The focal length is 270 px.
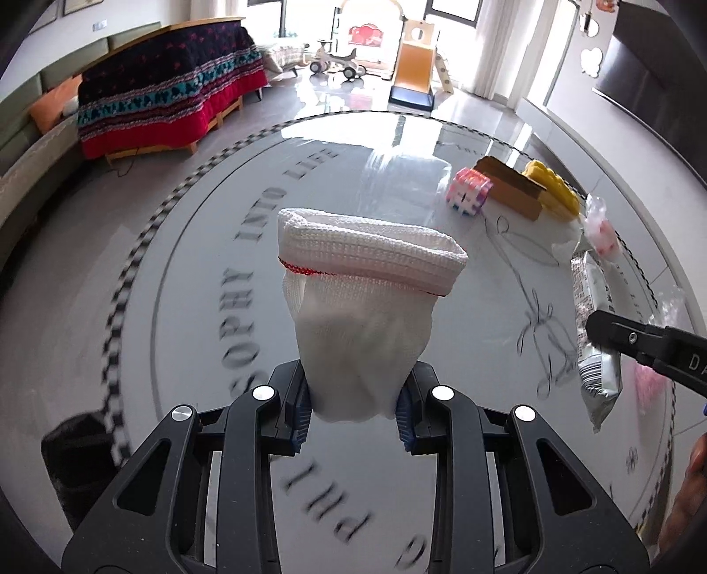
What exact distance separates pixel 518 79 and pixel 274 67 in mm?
2918

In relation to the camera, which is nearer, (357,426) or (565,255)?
(357,426)

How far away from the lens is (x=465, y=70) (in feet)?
7.942

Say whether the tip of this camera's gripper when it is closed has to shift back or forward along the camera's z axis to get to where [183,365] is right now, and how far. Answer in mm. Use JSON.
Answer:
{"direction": "forward", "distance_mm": 24}

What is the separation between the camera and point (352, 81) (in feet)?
6.965

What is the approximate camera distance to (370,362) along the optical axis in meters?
0.079

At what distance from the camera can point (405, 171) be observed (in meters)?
0.323

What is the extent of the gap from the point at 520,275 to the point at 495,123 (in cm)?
259.6

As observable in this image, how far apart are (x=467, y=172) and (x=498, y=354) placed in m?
0.196

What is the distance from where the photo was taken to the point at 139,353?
0.151 m

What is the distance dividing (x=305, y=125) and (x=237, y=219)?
0.754 ft

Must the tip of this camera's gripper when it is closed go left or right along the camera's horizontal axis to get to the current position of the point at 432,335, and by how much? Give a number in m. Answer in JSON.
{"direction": "right", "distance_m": 0.057}

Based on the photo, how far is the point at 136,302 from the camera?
173 mm

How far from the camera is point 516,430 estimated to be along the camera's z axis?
0.056 metres

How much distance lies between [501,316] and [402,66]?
261.7cm

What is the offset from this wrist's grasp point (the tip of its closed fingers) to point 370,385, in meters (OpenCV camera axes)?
(0.005, -0.003, -0.050)

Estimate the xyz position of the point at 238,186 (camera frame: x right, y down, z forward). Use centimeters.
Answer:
(-12.8, -10.5, 26.7)

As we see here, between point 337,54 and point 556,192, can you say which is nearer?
point 556,192

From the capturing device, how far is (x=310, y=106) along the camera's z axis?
1.556 metres

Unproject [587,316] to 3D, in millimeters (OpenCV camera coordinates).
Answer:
(154, 22, 132)

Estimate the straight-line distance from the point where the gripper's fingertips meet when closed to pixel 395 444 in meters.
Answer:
0.071

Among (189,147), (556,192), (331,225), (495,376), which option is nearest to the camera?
(331,225)

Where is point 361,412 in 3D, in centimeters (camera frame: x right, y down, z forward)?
(0.2, 4.2, 8.2)

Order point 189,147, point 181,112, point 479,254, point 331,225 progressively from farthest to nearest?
point 189,147, point 181,112, point 479,254, point 331,225

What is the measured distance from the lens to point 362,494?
0.411ft

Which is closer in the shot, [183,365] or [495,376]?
[183,365]

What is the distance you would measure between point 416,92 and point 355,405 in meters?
2.549
